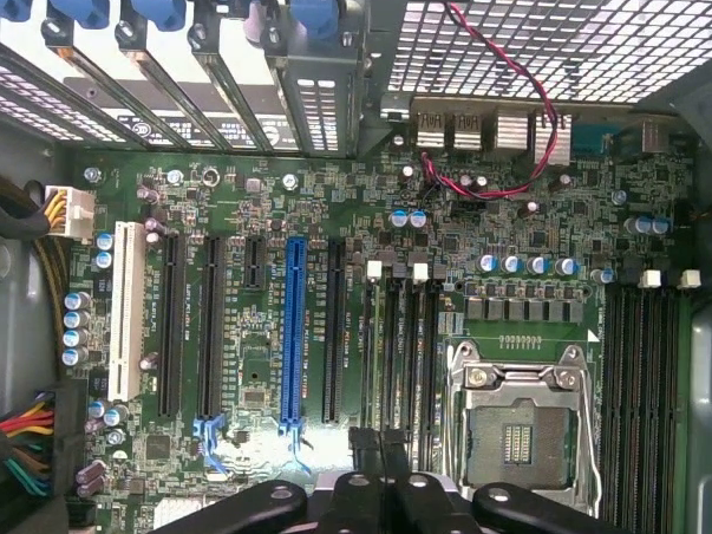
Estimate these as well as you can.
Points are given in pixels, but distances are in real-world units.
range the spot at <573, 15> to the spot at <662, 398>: 0.199 meters.
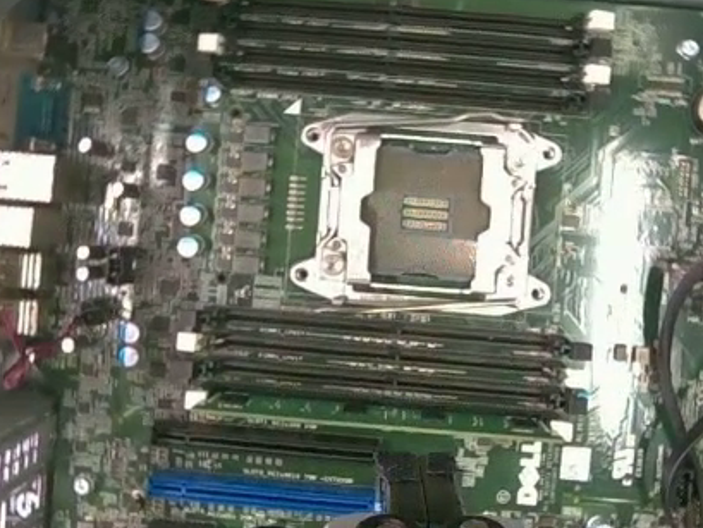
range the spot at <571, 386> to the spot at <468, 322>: 0.046 meters.
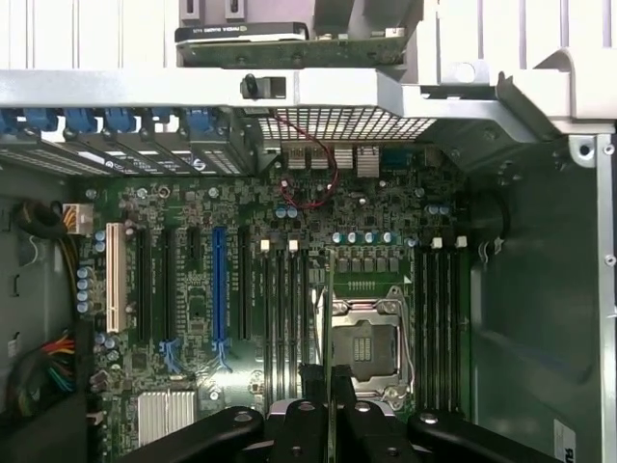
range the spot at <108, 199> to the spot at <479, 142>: 0.280 meters.
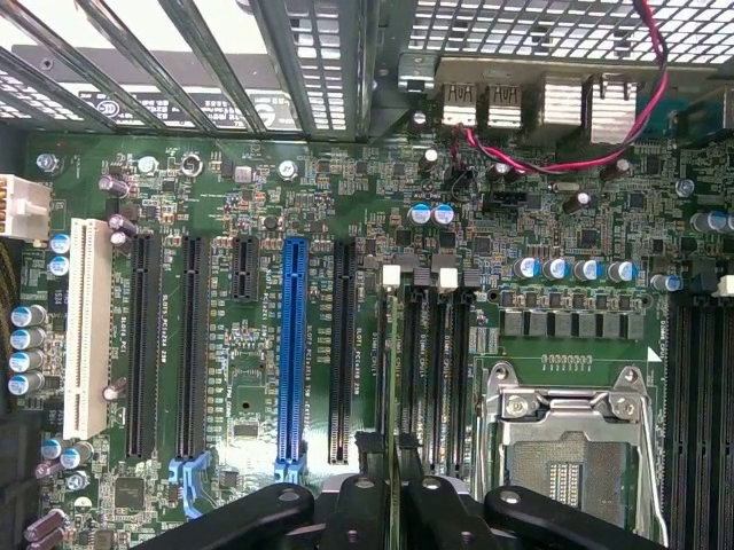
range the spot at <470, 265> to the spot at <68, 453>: 0.182 meters.
